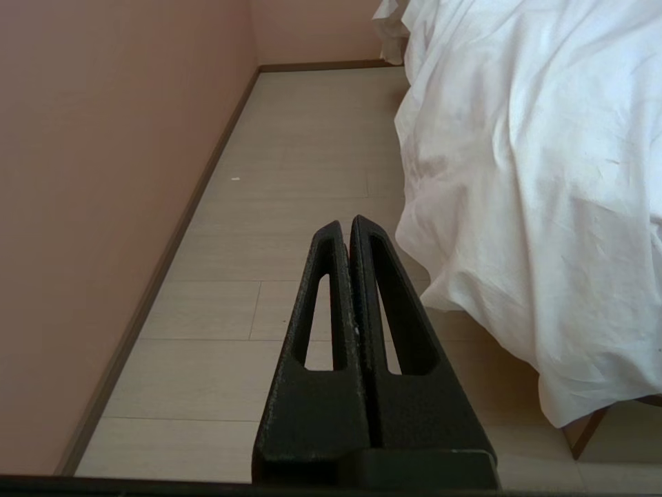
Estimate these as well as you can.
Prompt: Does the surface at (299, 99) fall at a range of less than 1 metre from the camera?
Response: no

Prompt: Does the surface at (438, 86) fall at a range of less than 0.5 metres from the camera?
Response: no

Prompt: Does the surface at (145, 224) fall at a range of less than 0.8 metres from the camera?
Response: no

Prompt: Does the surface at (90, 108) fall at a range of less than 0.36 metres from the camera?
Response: no

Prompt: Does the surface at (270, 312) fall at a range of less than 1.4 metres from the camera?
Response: yes

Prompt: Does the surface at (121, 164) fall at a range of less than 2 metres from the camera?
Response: yes

